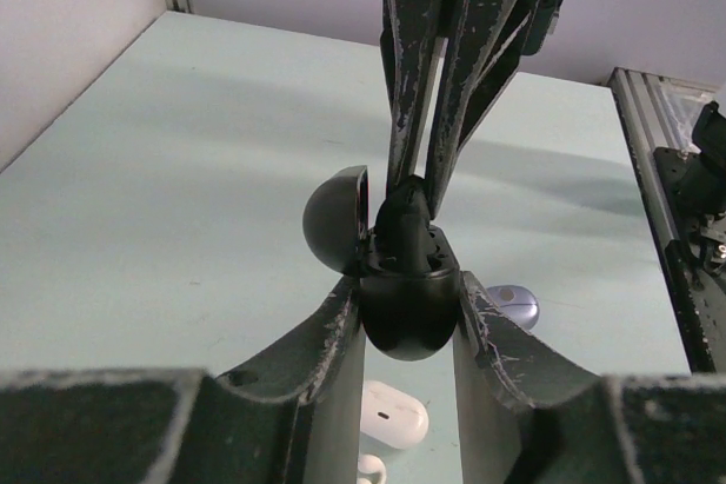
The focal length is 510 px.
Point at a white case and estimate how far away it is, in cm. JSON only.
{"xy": [392, 415], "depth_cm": 38.1}
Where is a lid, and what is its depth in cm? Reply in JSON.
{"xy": [337, 220], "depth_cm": 11.8}
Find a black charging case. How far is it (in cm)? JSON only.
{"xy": [410, 313], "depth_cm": 11.3}
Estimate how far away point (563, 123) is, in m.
0.721
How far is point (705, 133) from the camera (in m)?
0.549
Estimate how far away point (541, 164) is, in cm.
65.0
